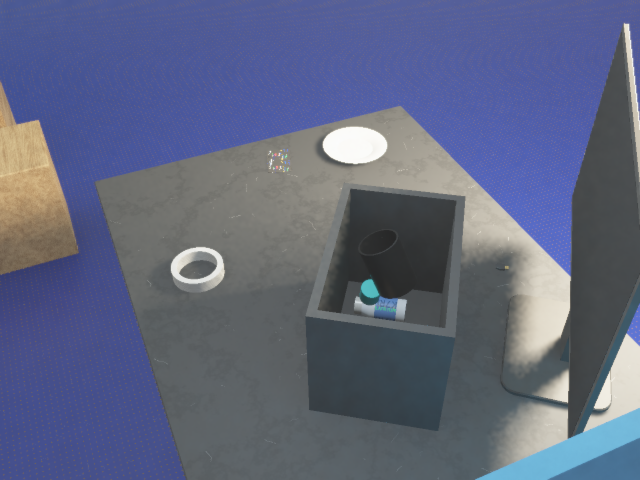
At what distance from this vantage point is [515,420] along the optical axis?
3.470 ft

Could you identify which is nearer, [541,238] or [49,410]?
[49,410]

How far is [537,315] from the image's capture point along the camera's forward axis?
3.943 feet

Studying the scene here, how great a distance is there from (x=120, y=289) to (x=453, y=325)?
1.60 meters

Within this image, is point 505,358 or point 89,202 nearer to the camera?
point 505,358

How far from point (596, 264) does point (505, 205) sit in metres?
1.70

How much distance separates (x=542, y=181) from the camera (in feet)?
8.77

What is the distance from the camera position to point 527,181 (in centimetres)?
267.5

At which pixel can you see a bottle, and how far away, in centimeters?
[382,309], 117.8 centimeters

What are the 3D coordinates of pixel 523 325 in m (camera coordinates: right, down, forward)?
(0.350, 0.147, 1.185)

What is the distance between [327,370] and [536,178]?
1.93 metres

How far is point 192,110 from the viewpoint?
3.09 m

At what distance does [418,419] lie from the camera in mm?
1035

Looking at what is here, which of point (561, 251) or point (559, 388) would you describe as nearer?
point (559, 388)

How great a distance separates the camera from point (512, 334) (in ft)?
3.84

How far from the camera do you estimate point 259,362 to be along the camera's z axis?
45.14 inches

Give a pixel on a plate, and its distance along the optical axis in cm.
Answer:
(355,145), 160.5 cm

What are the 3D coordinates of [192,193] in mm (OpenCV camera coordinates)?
(-275, -100, 1486)

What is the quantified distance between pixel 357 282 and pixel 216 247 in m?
0.29
